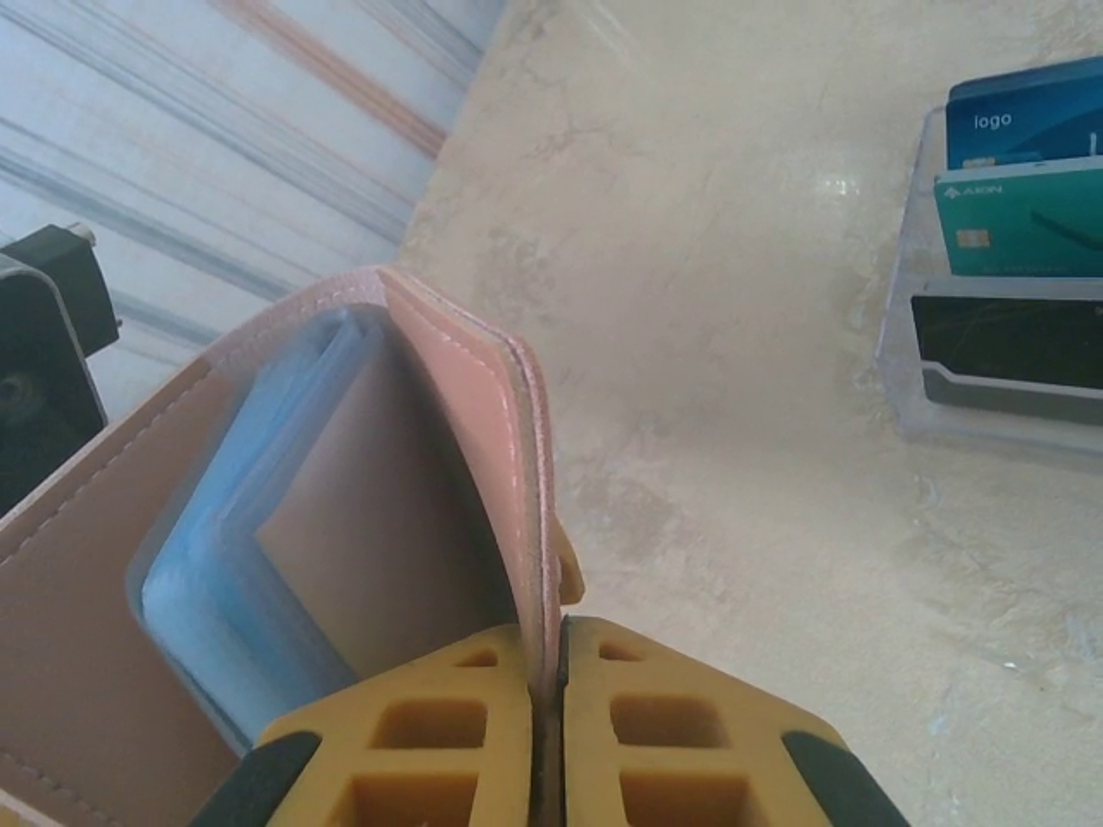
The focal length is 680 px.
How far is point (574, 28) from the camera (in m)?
0.60
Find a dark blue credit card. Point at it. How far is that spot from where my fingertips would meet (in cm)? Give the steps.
Where the fingertips would meet: pixel (552, 654), depth ≈ 9.4 cm
Dark blue credit card: pixel (1040, 112), depth ≈ 23.3 cm
Ahead = object depth - fingertip depth = 23.3 - 9.4 = 13.9 cm
Right of the fingertips ≈ 16.9 cm
Down from the fingertips ≈ -13.6 cm
Total distance = sqrt(ahead^2 + right^2 + down^2) = sqrt(13.9^2 + 16.9^2 + (-13.6)^2) = 25.8 cm
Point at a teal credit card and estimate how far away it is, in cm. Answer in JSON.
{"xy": [1024, 219], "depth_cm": 23.9}
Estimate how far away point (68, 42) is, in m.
0.54
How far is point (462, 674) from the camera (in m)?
0.07
